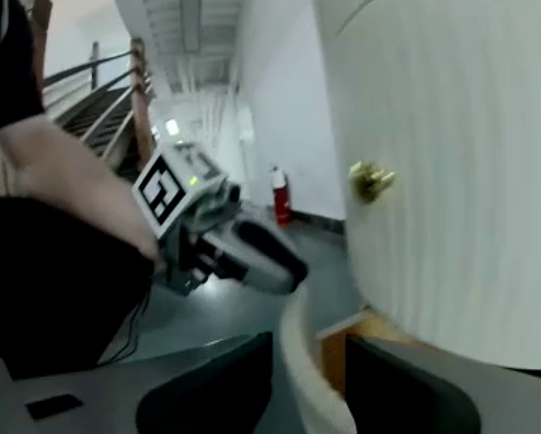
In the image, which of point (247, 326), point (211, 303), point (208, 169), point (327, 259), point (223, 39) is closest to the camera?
point (208, 169)

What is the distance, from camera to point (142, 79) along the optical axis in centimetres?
235.8

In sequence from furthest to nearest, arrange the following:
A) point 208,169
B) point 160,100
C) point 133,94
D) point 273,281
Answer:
point 160,100 → point 133,94 → point 208,169 → point 273,281

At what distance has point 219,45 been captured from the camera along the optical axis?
2.91 meters

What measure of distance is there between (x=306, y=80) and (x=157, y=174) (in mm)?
1324

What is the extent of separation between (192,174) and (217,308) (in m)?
0.65

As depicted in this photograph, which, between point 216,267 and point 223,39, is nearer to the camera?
point 216,267

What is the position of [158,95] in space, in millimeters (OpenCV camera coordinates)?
(-2185, -2306, 3989)

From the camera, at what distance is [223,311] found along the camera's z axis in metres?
0.73

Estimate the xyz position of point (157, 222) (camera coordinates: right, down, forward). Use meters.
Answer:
(-0.120, 0.005, 0.234)

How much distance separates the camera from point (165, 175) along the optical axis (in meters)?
0.23

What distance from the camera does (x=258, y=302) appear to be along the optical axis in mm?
755

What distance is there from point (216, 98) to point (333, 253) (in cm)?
460.9

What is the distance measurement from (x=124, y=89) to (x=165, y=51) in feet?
5.42

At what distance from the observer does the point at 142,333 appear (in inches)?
25.81

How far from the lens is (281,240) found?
0.28 metres

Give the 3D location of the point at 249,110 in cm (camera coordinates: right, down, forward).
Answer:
(-29.1, -133.7, 275.8)

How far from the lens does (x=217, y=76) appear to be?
3.84m

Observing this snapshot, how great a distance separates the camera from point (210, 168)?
26.8 cm

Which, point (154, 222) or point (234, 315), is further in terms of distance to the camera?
point (234, 315)

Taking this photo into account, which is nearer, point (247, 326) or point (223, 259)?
point (223, 259)

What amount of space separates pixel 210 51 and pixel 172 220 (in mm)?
3774
